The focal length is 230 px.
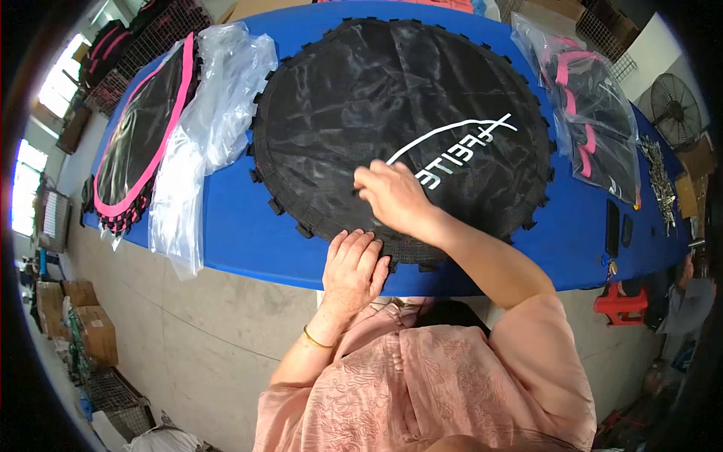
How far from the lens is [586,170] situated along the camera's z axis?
15.07 inches

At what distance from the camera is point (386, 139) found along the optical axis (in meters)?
0.442

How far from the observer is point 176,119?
0.408 meters

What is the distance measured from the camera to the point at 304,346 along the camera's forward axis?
355 mm

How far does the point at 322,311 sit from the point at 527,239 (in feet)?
1.314

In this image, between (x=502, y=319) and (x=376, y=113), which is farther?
(x=376, y=113)

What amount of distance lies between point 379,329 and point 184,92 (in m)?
0.770

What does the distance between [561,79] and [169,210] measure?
1093 mm

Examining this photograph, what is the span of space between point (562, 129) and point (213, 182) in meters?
0.897

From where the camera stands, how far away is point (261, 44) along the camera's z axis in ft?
1.621

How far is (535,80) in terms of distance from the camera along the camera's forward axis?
1.568 ft

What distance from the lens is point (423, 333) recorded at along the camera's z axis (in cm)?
31.0

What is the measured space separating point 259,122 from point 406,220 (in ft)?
1.279

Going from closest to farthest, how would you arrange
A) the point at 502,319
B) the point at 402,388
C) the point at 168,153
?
the point at 402,388 < the point at 502,319 < the point at 168,153

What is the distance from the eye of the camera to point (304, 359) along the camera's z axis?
0.343 m

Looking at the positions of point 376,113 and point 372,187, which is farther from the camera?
point 376,113

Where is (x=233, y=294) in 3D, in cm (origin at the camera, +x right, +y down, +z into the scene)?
(-72.8, 37.5, 104.1)

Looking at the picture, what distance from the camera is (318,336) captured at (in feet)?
1.174

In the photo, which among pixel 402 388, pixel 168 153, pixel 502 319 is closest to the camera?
pixel 402 388

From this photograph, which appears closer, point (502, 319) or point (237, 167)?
point (502, 319)

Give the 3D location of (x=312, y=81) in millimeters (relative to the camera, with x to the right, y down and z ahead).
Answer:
(-139, -342, 470)

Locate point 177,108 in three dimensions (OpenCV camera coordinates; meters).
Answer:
(-0.524, -0.315, 0.405)

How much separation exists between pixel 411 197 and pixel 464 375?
0.249 metres
